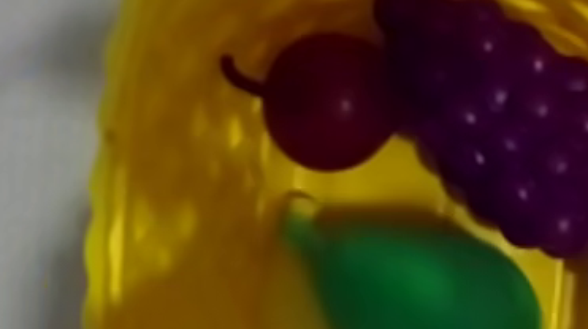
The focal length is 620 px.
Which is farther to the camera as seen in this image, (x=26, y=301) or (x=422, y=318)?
(x=26, y=301)

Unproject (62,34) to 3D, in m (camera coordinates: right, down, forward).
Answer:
(-0.120, -0.067, 0.296)

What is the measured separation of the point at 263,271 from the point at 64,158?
12.7 cm

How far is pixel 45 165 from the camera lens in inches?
11.67

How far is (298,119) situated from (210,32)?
4.7cm

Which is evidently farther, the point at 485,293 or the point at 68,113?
the point at 68,113

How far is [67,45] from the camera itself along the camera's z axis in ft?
0.97

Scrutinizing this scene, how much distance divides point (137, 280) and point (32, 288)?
158 millimetres

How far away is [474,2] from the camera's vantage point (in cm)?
21.3

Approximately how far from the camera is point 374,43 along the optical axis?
23.2cm

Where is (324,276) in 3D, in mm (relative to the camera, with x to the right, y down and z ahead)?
(11, 40, 218)

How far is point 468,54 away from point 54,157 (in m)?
0.21

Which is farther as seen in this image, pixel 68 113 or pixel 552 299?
pixel 68 113

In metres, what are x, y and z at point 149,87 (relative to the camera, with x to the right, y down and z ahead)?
(-0.043, -0.023, 0.177)

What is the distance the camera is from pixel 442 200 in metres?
0.24

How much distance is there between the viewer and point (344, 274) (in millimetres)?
212

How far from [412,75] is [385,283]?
0.07 metres

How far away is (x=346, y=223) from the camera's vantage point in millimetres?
248

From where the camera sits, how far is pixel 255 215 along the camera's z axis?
0.24 metres

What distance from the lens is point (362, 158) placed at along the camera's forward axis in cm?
23.4
